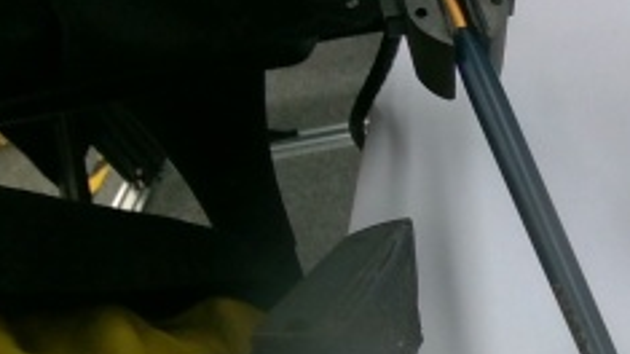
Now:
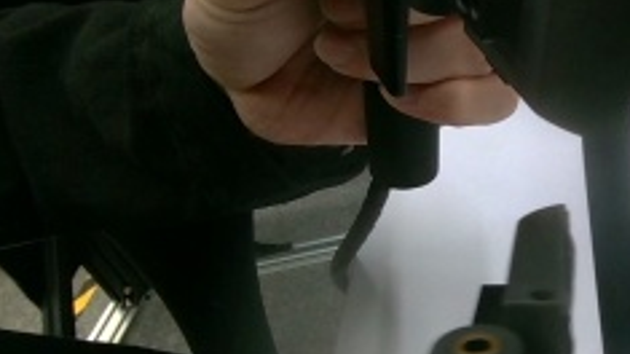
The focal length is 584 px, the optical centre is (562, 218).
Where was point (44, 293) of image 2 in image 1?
[59, 171]
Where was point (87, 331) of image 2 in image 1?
[105, 205]
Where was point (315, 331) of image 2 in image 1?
[323, 216]
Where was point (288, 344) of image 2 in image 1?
[297, 228]
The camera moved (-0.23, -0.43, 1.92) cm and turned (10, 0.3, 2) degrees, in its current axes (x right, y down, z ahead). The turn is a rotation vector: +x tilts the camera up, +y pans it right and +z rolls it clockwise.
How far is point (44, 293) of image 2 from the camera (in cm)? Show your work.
In image 1: (59, 171)
Lens distortion: small
Corrected for the turn = (59, 171) rotated by (-10, -0.3, -2) degrees = (52, 291)
Shift in x = 52 - 44 = 8 px, too small to triangulate
Depth by eye ≈ 116.1 cm
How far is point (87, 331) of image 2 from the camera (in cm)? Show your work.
In image 1: (105, 205)
Lens distortion: small
Corrected for the turn = (105, 205) rotated by (-10, -0.3, -2) degrees = (95, 324)
Shift in x = 95 - 87 = 8 px, too small to triangulate
Depth by eye ≈ 128.8 cm
